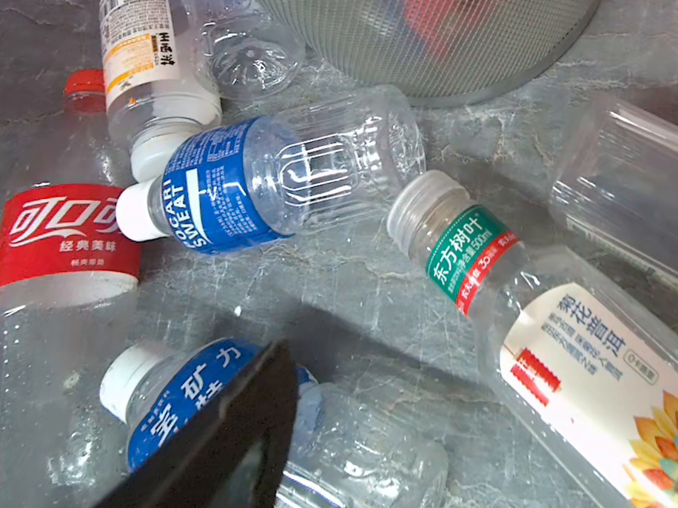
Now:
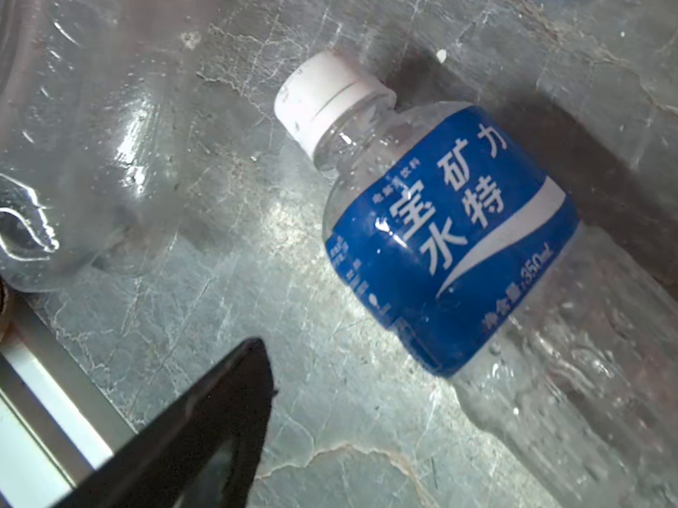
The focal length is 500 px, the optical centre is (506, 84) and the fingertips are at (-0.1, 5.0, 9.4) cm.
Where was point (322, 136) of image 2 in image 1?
[128, 402]
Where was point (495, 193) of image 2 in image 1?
[218, 389]
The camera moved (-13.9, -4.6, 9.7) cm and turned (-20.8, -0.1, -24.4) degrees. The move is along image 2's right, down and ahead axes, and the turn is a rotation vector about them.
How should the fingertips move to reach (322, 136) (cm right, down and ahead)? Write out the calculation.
In image 1: (128, 402)
Lens distortion: small
Corrected for the turn = (128, 402) rotated by (20.8, 0.1, 24.4) degrees = (111, 34)
Disparity in x = 111 - 322 = -211 px
Pixels from centre = 111 - 506 = -395 px
Depth = (focal length * move right - pixels from centre * move ahead) / disparity = (500 * (-13.9) - (-395) * 9.7) / (-211) = (-6950 - (-3831.5)) / (-211) = -3118.5 / (-211) = 14.8 cm
Right of the camera = (x - centre x) * depth / focal length = (322 - 506) * 14.8 / 500 = -5.4 cm
Down from the camera = (y - centre y) * depth / focal length = (136 - 84) * 14.8 / 500 = 1.5 cm
From the fingertips = (right, down, depth) - fingertips = (-5.4, 1.5, 14.8) - (-0.1, 5.0, 9.4) = (-5.3, -3.5, 5.4) cm
Would closing now pinch that exact spot? no
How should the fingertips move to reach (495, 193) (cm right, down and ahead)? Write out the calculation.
In image 1: (218, 389)
Lens distortion: small
Corrected for the turn = (218, 389) rotated by (20.8, 0.1, 24.4) degrees = (191, 57)
Disparity in x = 191 - 495 = -304 px
Pixels from centre = 191 - 506 = -315 px
Depth = (focal length * move right - pixels from centre * move ahead) / disparity = (500 * (-13.9) - (-315) * 9.7) / (-304) = (-6950 - (-3055.5)) / (-304) = -3894.5 / (-304) = 12.8 cm
Right of the camera ≈ -0.3 cm
Down from the camera ≈ 2.6 cm
From the fingertips = (right, down, depth) - fingertips = (-0.3, 2.6, 12.8) - (-0.1, 5.0, 9.4) = (-0.2, -2.4, 3.4) cm
Would closing now pinch that exact spot? no
